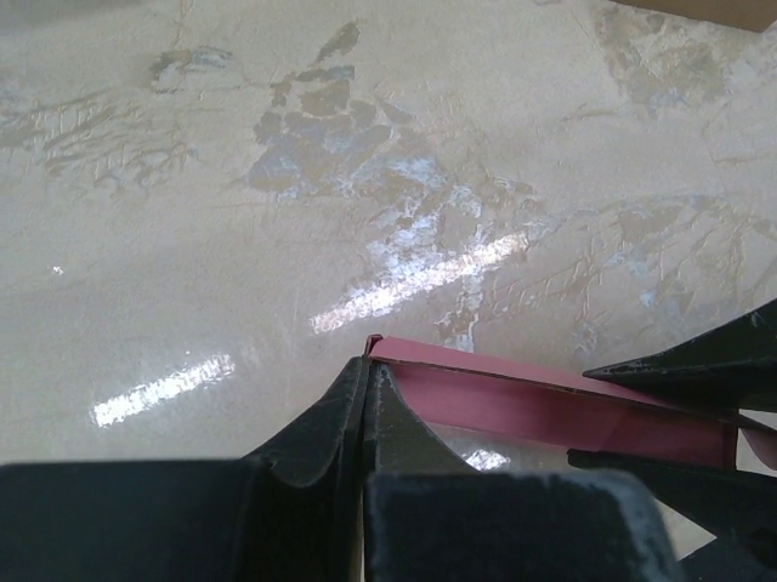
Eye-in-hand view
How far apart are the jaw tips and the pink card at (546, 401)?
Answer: 6.0 cm
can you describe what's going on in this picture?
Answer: a dark gripper reaches in from the bottom and right, with a thin pinkish-red piece between its jaws. behind it is a pale, glossy surface with worn, scuffed patches and bright streaks of reflected light. a bit of something brown shows at the top right corner.
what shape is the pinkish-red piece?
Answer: long, thin and flat-sided
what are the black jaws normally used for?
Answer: gripping and holding things
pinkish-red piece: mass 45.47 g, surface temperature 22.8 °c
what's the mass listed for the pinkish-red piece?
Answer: 45.47 g
